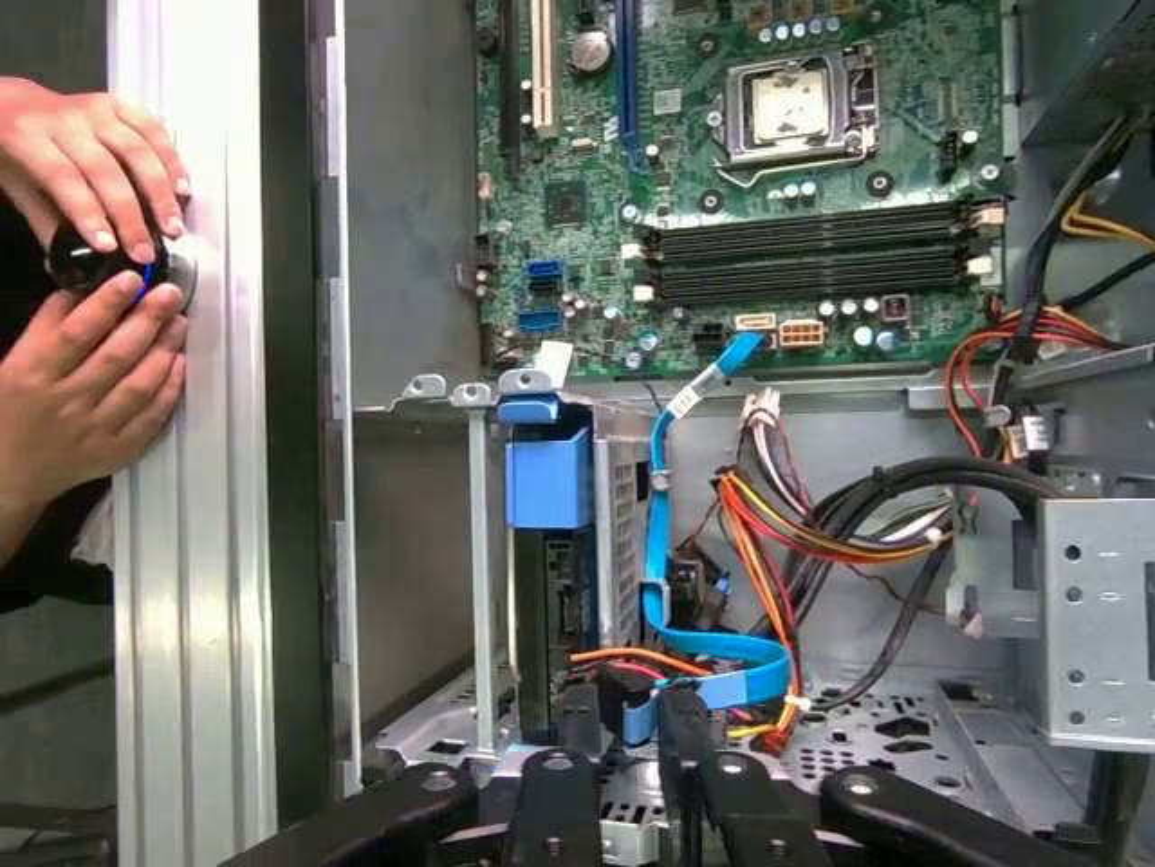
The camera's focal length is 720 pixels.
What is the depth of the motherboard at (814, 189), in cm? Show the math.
True span ≈ 24.7 cm
Endpoints: (479, 189), (1006, 189)
Span in pixels = 1006 - 479 = 527 px
Depth = focal length · true span / span in pixels = 720 · 24.7 / 527 = 33.7 cm
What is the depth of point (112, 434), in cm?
44.2
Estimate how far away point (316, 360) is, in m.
0.222
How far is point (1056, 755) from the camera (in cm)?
25.8
